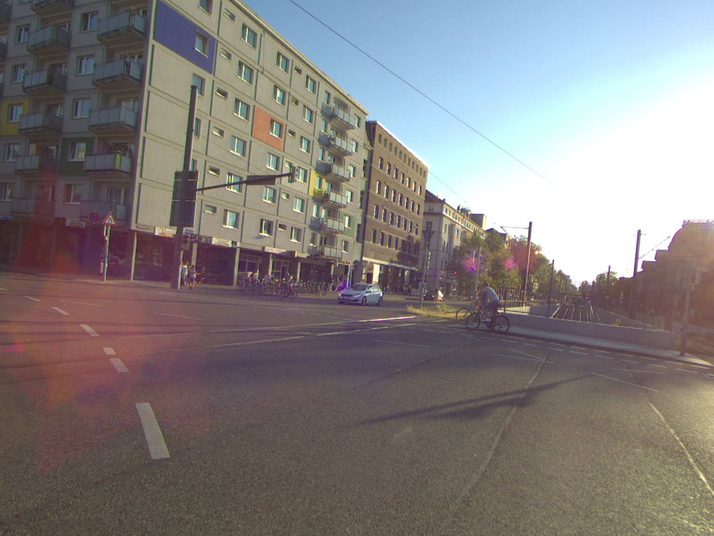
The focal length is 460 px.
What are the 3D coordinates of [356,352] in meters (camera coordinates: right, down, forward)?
(-0.01, 1.52, 8.63)

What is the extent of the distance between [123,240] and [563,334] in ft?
86.1

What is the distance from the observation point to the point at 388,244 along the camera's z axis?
2581 inches

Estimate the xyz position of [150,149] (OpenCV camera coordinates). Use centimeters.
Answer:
(-1313, -724, 3095)

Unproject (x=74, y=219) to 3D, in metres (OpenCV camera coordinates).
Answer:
(-18.55, -3.03, 32.22)

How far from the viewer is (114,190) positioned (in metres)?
31.8

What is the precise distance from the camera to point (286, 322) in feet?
42.2

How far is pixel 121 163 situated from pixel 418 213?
170ft

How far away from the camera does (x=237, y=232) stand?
126 ft

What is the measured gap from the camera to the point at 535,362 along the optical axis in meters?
9.90

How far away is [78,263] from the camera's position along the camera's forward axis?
35.0m

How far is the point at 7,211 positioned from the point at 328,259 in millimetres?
27267

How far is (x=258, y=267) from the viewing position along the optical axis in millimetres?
45974

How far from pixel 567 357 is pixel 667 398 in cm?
390

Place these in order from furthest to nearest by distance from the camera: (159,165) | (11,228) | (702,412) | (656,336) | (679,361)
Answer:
(11,228) > (159,165) > (656,336) > (679,361) > (702,412)

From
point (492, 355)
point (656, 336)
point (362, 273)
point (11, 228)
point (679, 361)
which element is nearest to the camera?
point (492, 355)

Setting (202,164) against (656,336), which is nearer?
(656,336)

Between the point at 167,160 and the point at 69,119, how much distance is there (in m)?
7.29

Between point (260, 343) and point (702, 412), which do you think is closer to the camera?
point (702, 412)

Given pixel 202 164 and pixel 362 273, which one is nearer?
pixel 202 164

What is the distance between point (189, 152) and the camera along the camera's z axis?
33713 millimetres

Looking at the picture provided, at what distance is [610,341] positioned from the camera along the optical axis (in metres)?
16.8

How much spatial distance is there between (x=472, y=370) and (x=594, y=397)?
2.02 meters
